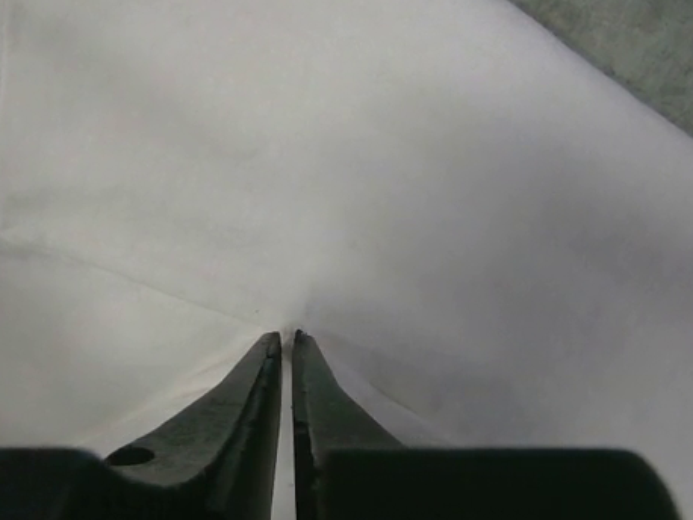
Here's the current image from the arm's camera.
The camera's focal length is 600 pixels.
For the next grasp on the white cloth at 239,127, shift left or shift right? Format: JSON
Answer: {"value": "left"}
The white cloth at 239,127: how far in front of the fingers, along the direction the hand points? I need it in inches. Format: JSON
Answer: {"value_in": 1.6}
